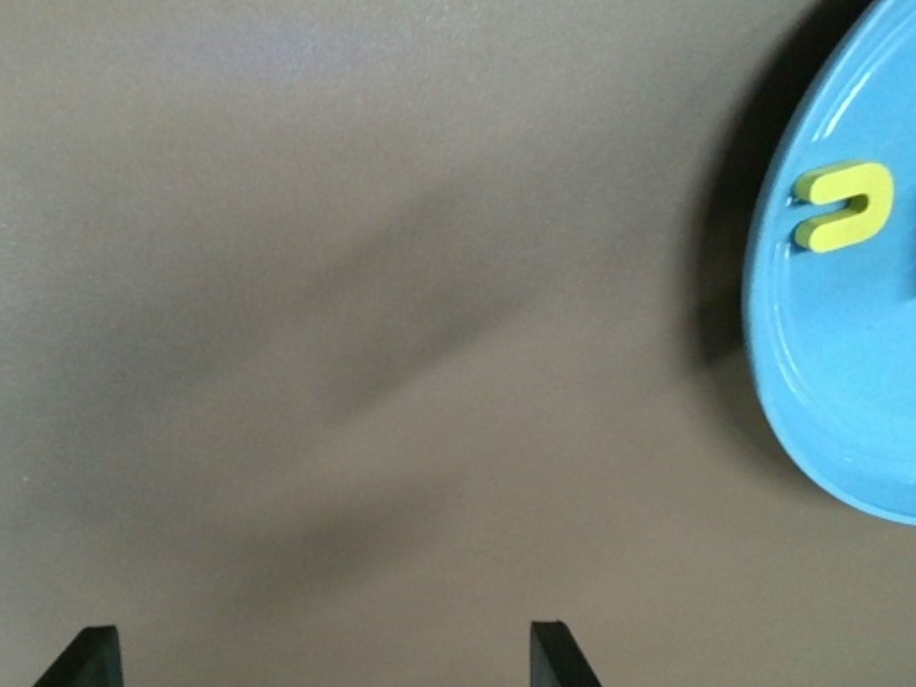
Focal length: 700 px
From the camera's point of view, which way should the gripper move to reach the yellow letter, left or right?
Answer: right
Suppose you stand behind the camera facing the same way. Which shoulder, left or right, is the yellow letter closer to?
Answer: right
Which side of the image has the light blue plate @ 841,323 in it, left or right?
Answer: right
